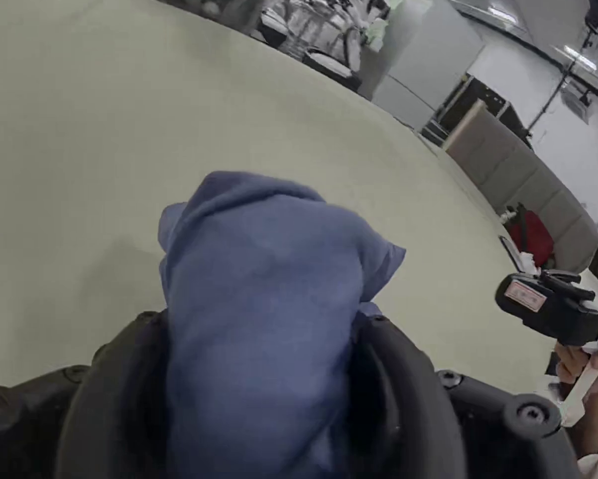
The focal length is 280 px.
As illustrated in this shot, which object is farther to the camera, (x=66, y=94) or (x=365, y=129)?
(x=365, y=129)

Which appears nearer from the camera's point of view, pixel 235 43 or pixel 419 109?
pixel 235 43

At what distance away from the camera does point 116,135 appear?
8.38 inches

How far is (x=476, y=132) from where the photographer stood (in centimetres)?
128.9

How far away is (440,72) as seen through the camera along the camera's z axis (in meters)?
2.840

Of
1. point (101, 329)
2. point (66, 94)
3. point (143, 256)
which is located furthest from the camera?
point (66, 94)

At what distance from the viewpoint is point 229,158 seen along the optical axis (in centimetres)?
29.1

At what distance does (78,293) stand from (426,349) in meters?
0.314

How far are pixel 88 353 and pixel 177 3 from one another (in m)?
1.054

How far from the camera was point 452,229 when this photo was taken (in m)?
0.586

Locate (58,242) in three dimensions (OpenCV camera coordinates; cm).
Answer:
(-14.8, 0.9, 13.5)

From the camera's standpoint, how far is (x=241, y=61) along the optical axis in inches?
21.28

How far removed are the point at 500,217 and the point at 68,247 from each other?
59.04 inches

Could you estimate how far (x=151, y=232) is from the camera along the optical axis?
184 millimetres

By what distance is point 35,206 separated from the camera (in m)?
0.133

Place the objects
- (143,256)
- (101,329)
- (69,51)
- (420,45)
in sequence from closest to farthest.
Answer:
1. (101,329)
2. (143,256)
3. (69,51)
4. (420,45)

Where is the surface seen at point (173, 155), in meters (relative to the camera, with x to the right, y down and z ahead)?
(-0.119, -0.077, 0.242)

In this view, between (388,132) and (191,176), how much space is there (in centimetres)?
77.9

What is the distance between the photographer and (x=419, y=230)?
18.28 inches

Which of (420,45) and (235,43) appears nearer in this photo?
(235,43)

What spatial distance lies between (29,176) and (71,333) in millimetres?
122

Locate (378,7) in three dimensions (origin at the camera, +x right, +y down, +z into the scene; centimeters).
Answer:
(89.3, -226.1, 213.4)

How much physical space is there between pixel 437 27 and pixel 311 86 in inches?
119.34
